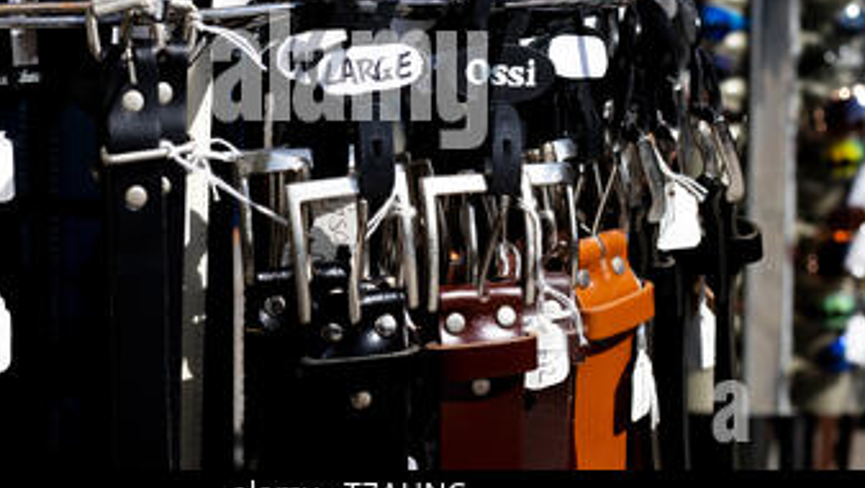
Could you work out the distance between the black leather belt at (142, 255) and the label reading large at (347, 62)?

It comes to 138 millimeters.

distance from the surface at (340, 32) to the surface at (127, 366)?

~193 millimeters

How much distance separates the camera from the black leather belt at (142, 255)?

The depth is 1115 millimeters.

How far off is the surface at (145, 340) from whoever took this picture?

The depth is 1120 millimeters.

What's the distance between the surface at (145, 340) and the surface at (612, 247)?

approx 272 millimeters

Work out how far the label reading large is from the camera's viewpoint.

Looks like 1142 millimeters.

